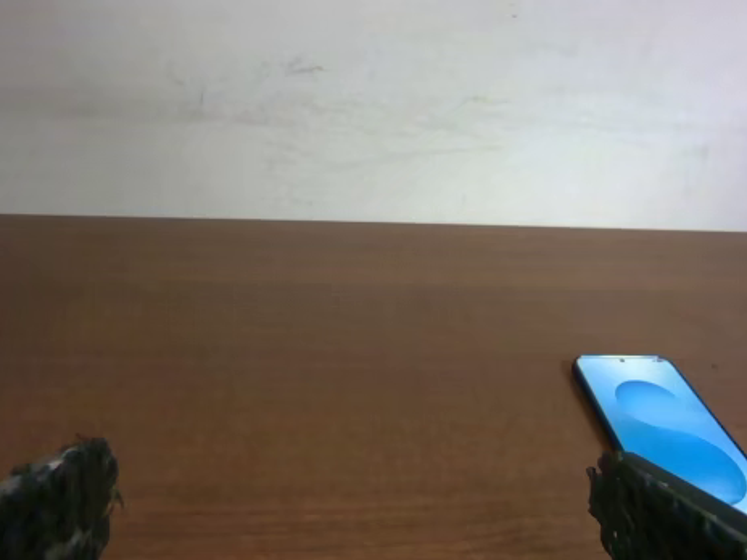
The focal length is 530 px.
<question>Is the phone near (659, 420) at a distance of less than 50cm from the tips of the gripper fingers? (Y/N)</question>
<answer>Y</answer>
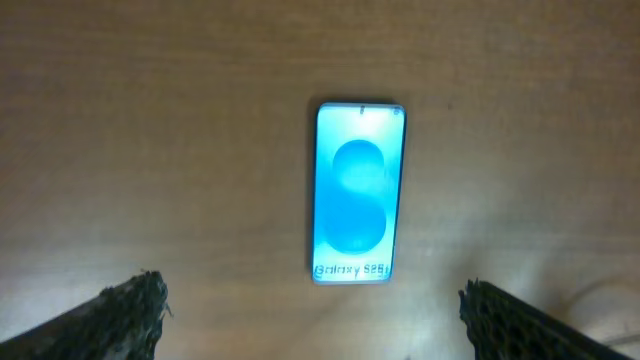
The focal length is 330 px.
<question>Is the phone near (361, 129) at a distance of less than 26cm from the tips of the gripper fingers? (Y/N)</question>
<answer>Y</answer>
